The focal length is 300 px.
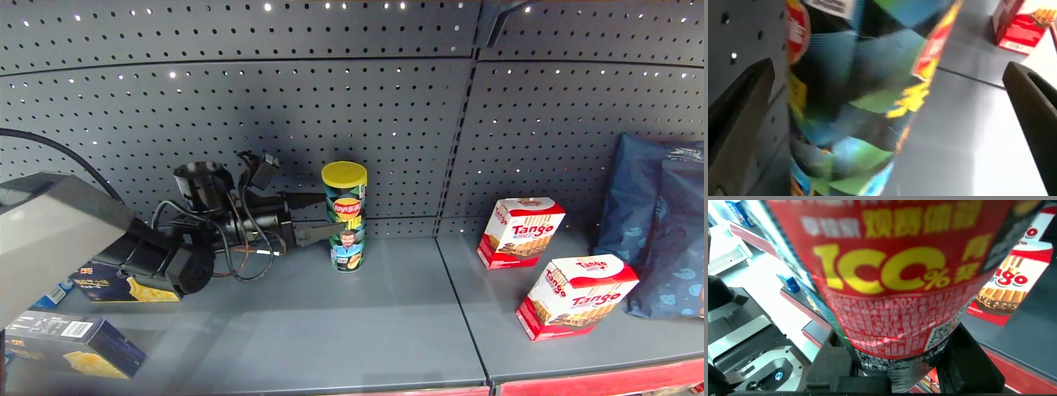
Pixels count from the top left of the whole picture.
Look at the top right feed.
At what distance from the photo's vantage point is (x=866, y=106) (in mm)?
117

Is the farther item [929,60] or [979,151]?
[979,151]

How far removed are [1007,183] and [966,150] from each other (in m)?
0.041

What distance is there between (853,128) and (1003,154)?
196 millimetres

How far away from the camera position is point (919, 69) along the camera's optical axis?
0.114 m

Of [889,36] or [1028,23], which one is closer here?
[889,36]

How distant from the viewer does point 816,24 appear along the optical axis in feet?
0.318

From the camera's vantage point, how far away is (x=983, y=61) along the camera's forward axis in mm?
381

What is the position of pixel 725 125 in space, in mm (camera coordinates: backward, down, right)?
(-84, 8, -46)

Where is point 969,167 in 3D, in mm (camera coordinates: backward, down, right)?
(-255, 58, 72)

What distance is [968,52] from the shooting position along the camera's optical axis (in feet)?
1.261

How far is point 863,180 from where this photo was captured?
15.8cm

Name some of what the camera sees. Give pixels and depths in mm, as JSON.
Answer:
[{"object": "can", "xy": [865, 83], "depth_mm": 109}]

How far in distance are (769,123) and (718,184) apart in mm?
152

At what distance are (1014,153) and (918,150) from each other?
0.094m

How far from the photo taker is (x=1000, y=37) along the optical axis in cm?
40.8

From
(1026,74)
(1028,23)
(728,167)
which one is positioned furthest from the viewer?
(1028,23)

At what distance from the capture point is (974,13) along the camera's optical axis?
45.7 centimetres
